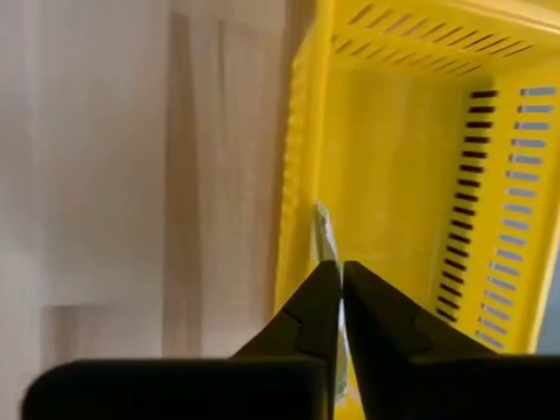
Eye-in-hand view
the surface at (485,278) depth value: 169 mm
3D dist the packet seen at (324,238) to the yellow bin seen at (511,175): 99 mm
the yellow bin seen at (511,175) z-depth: 158 mm
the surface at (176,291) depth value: 161 mm
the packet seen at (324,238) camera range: 117 mm
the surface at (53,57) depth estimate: 132 mm
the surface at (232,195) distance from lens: 160 mm
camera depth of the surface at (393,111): 172 mm
